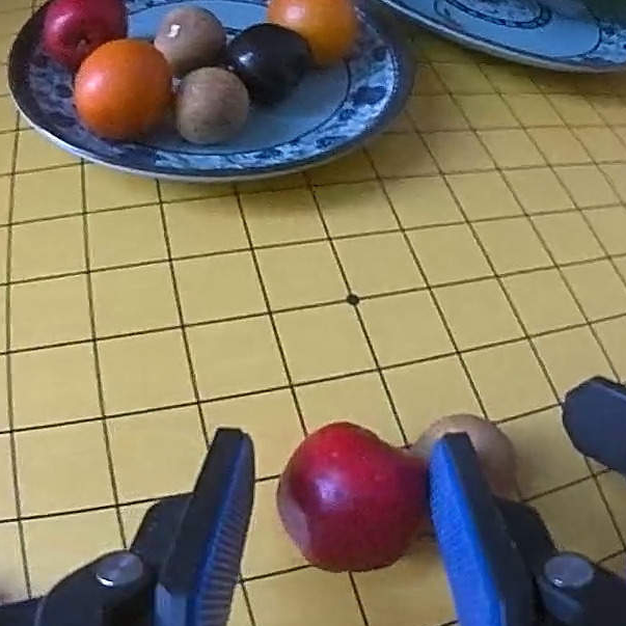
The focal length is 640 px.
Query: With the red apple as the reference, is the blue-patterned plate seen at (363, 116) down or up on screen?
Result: up
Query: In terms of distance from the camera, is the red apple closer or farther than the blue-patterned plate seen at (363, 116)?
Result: closer
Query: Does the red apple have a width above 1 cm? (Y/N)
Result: Y
